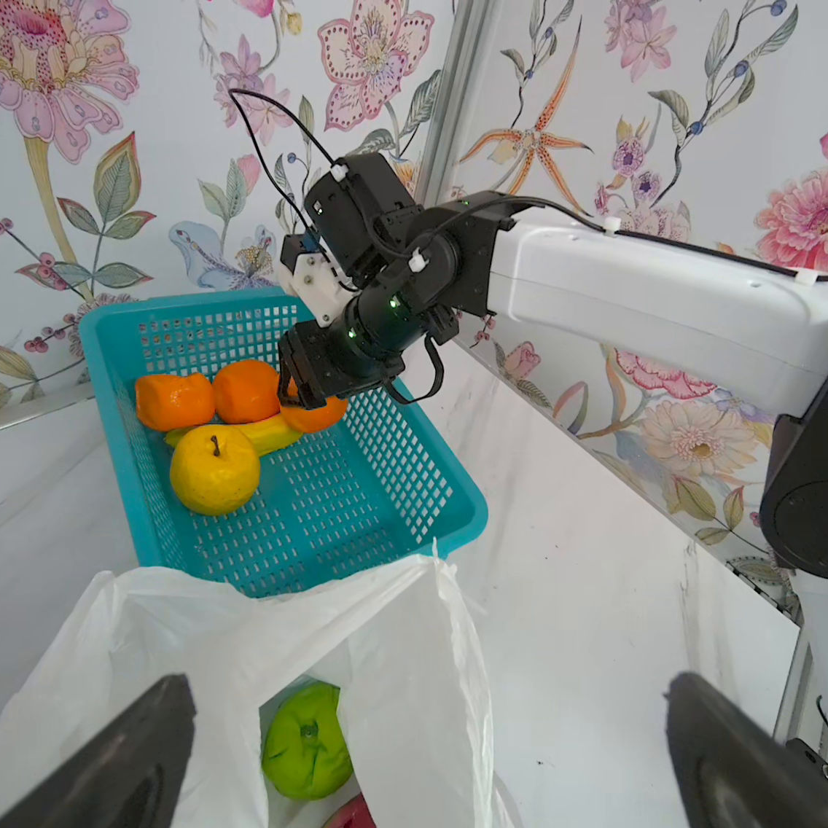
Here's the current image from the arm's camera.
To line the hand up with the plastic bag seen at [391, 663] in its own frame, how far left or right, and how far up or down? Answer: left: 1.7 centimetres, down: 11.7 centimetres
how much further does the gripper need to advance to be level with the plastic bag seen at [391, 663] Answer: 10.5 centimetres
